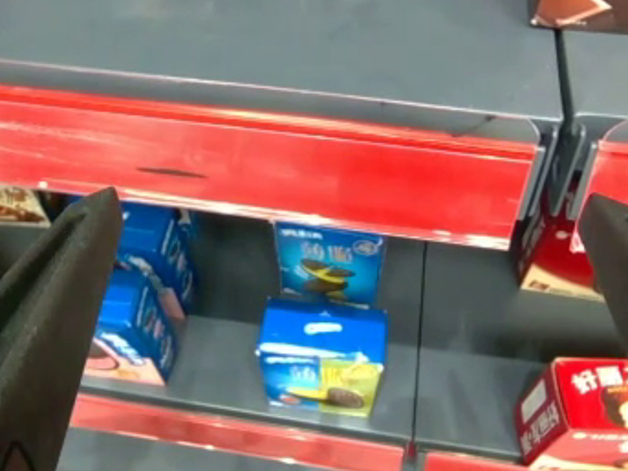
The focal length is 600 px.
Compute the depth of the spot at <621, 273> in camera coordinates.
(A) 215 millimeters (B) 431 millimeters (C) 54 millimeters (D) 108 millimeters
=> D
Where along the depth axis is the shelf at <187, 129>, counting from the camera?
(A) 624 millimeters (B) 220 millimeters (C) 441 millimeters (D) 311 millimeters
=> B
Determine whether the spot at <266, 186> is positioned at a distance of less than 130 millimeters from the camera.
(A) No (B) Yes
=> A
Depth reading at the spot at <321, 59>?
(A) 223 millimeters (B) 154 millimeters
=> A
